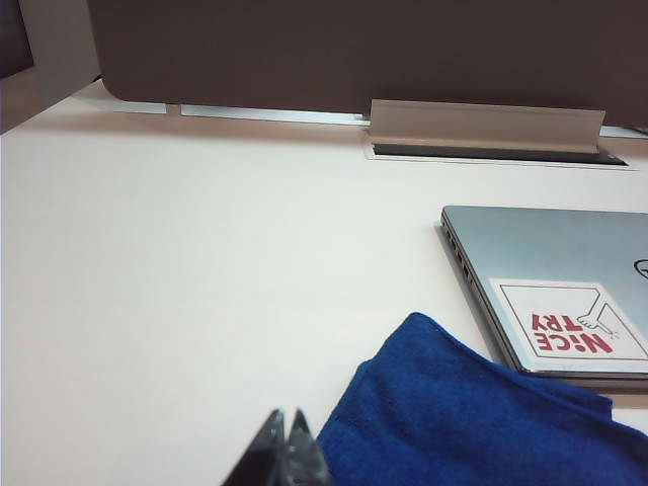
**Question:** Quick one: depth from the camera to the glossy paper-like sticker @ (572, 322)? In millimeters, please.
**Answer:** 327 mm

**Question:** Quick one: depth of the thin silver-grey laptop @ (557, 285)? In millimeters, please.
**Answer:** 365 mm

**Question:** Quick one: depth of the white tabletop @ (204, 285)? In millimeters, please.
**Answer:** 371 mm

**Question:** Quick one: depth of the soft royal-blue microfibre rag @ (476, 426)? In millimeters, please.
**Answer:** 252 mm

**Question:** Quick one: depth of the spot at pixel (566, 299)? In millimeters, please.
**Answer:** 349 mm

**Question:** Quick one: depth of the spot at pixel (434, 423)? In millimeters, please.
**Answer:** 253 mm

